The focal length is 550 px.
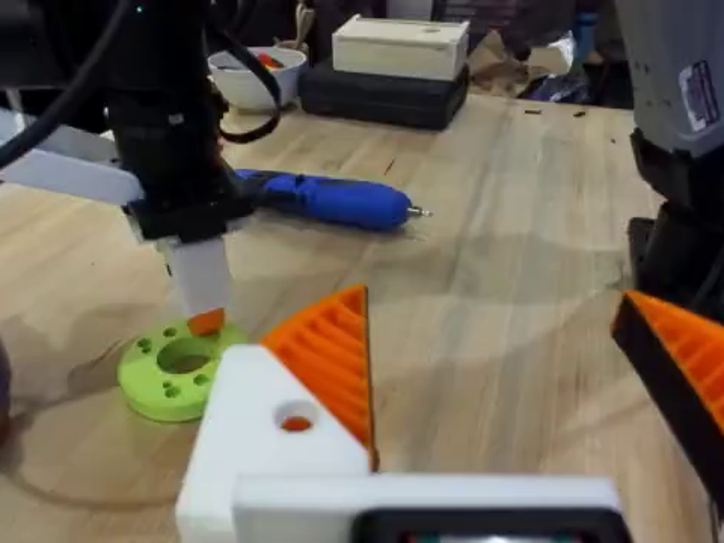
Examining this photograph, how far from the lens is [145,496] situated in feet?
1.03

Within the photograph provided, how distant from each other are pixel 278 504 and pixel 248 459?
2.0cm

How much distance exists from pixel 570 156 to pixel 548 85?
0.83m

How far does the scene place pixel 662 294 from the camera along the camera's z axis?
1.473 feet

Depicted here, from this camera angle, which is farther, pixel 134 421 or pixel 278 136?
pixel 278 136

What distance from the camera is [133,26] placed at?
0.26 meters

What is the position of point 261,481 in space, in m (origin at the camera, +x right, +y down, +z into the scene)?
(-0.019, 0.040, 0.104)

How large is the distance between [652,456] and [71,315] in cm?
43.9

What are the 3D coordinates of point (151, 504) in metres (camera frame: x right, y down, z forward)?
(-0.119, 0.132, 0.310)

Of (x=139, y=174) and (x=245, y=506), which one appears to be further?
(x=139, y=174)

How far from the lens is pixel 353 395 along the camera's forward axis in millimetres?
159

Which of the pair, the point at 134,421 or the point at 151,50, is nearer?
the point at 151,50

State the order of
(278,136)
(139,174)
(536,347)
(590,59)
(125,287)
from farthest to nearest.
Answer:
1. (590,59)
2. (278,136)
3. (125,287)
4. (536,347)
5. (139,174)

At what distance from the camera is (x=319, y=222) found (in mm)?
576

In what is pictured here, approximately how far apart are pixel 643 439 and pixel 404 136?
21.17 inches

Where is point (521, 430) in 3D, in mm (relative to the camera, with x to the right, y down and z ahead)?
(103, 103, 354)

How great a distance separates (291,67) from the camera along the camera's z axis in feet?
2.92

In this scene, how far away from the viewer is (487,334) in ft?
1.42

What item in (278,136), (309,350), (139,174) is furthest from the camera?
(278,136)

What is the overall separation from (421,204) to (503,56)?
41.85 inches

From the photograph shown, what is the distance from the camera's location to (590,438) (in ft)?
1.15

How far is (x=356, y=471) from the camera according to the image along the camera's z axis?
11.7 centimetres

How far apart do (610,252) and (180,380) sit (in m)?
0.41
